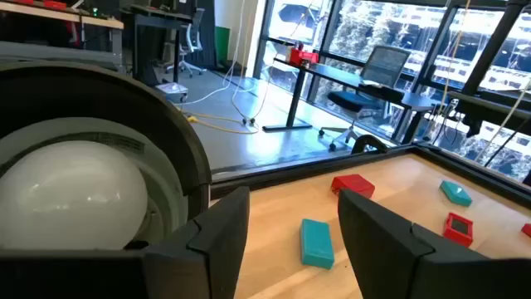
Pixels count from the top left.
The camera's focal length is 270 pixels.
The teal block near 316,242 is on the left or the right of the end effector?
right
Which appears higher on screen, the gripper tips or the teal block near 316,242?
the gripper tips
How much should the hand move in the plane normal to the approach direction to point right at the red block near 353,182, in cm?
right: 13.0, down: 14.4
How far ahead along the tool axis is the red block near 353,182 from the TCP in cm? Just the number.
30.6
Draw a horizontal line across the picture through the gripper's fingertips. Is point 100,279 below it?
yes
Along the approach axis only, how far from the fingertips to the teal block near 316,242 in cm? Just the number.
16.2
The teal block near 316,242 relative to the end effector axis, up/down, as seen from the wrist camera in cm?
down: 15.0
